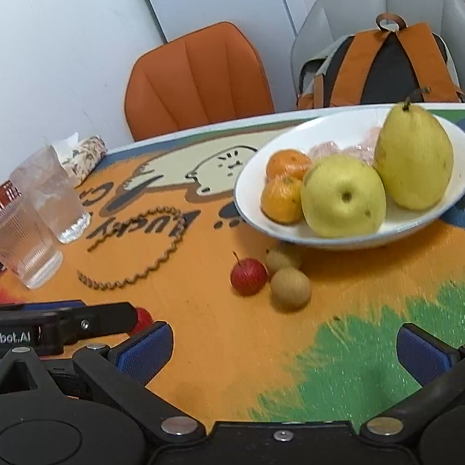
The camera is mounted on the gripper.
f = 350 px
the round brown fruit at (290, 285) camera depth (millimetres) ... 226
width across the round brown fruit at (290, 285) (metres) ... 0.03
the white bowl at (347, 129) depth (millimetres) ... 353
